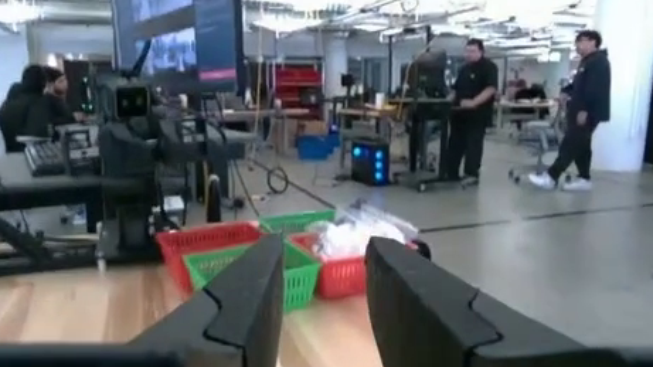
Is it the point at <563, 235> or the point at <626, 0> that's farther from the camera?

point at <626, 0>

How far is the point at <339, 162> away from the point at <104, 7>? (in feet) Just the number.

11.7

what's the real distance the point at <346, 149> to the point at <543, 65>
(in feet) Just the number.

9.2

What's the camera's distance to the point at <442, 67>? (in feet) Just the number.

17.2

